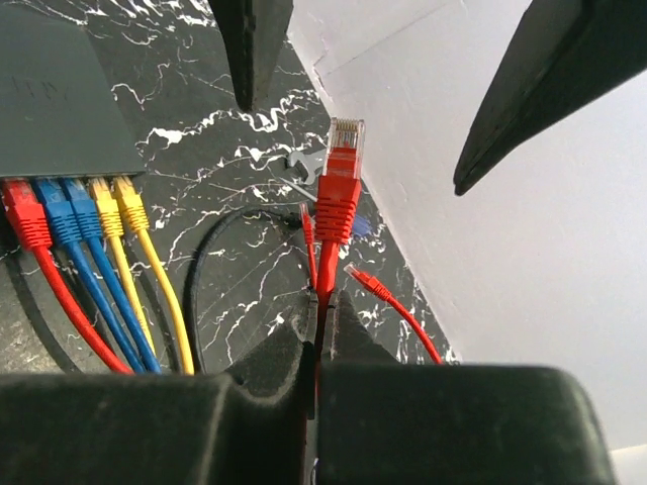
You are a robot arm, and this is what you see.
Which of pixel (x=631, y=185) and pixel (x=166, y=210) is the camera farther from? pixel (x=631, y=185)
what is distance of pixel (x=353, y=351) to the camera
(Unit: mm) Just the number. 88
which one is more distant pixel (x=306, y=253) or pixel (x=169, y=202) pixel (x=306, y=253)
Guess how far pixel (x=419, y=408) is from the lens. (Unit: mm) Just the number. 31
Give me the direct distance from pixel (x=353, y=351) to pixel (x=306, y=253). (Unit: mm) Just the number. 375
How far is pixel (x=444, y=285) from where the picture was taken, in mm? Just the number. 722
